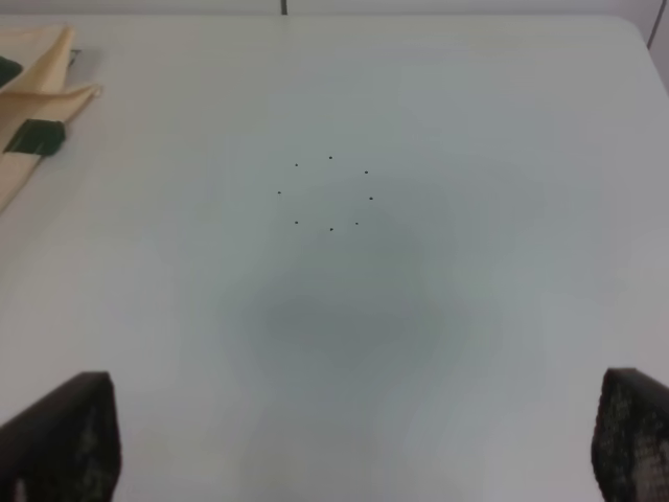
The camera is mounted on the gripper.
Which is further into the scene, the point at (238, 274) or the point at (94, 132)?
The point at (94, 132) is more distant.
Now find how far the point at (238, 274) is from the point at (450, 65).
It's about 30.0 cm.
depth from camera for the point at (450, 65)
It's roughly 58.9 cm from the lens.
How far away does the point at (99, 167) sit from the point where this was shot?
Looks like 52.1 cm.
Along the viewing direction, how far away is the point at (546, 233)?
It's 44.2 cm away.
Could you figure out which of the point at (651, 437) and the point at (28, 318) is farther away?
I think the point at (28, 318).
